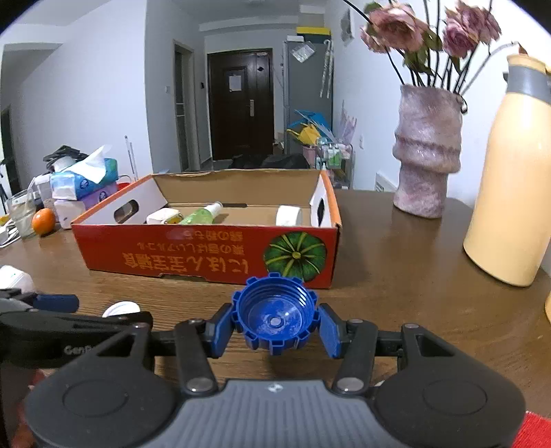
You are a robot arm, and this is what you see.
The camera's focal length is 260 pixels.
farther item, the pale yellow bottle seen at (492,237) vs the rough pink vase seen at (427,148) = rough pink vase
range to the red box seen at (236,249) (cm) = 23.8
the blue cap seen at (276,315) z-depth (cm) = 14.6
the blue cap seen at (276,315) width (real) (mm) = 45
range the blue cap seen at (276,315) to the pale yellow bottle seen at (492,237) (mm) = 305
